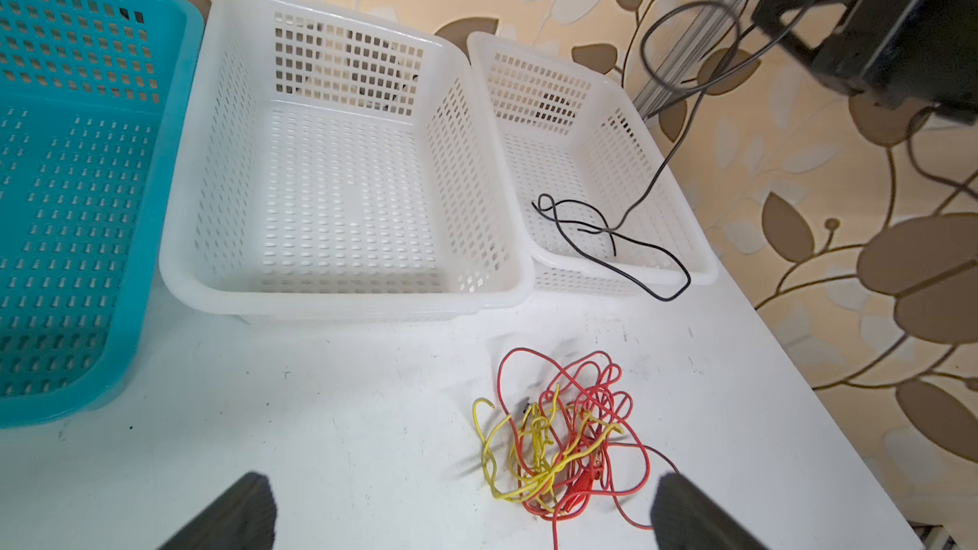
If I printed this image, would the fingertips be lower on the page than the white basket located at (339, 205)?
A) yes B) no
A
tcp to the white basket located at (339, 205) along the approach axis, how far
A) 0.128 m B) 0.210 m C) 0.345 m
C
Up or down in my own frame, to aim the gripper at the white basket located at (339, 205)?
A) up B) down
B
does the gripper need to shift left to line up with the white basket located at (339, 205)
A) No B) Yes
B
